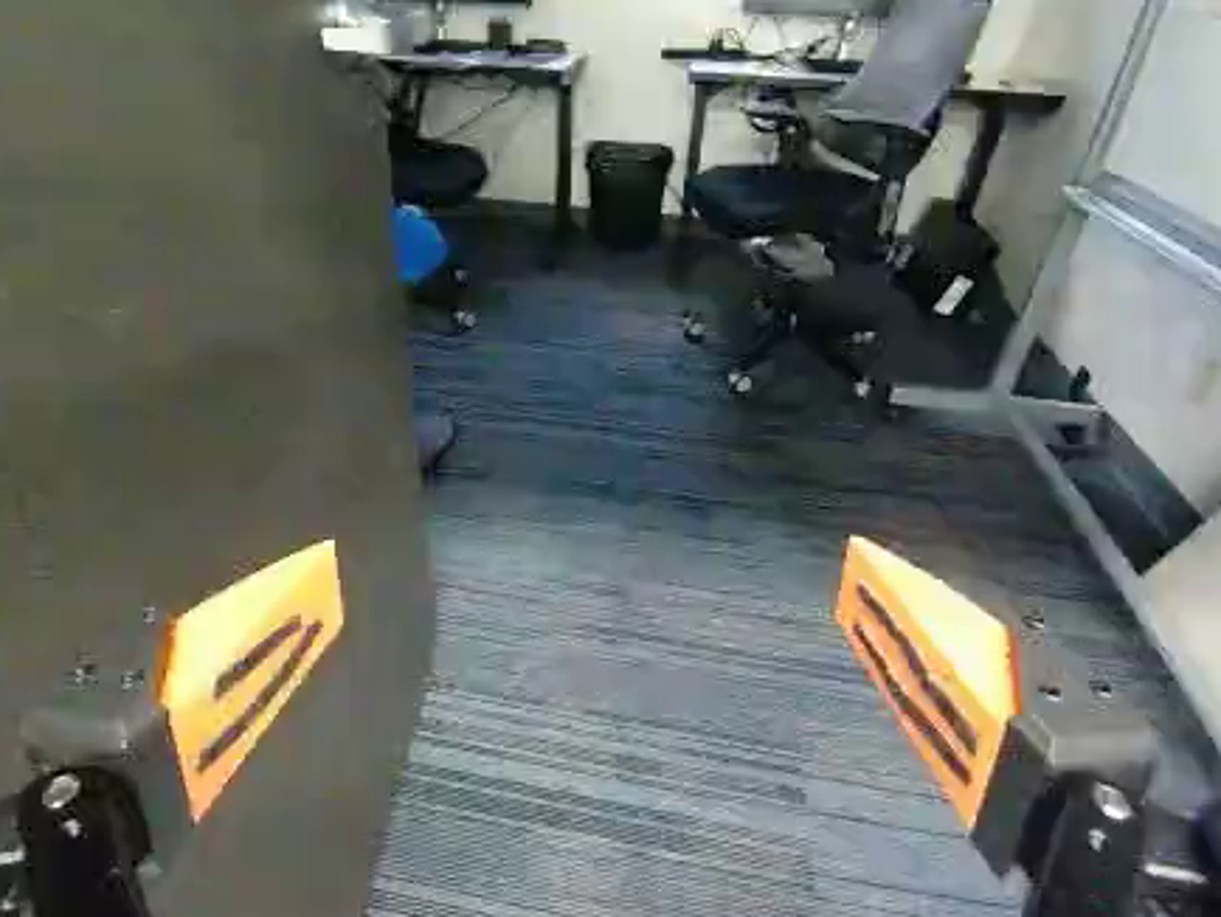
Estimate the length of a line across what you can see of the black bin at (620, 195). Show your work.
Real size ~ 31.8 cm
Endpoints: (589, 195), (662, 195)
Size in pixels = 662 - 589 = 73 px
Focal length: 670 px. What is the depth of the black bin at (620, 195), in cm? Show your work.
Distance = focal length * real size / size in pixels = 670 * 31.8 / 73 = 291.9 cm
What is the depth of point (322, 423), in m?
0.659
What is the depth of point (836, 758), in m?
1.084
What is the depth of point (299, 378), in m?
0.603
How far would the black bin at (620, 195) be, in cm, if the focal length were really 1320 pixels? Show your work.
Distance = focal length * real size / size in pixels = 1320 * 31.8 / 73 = 575.0 cm
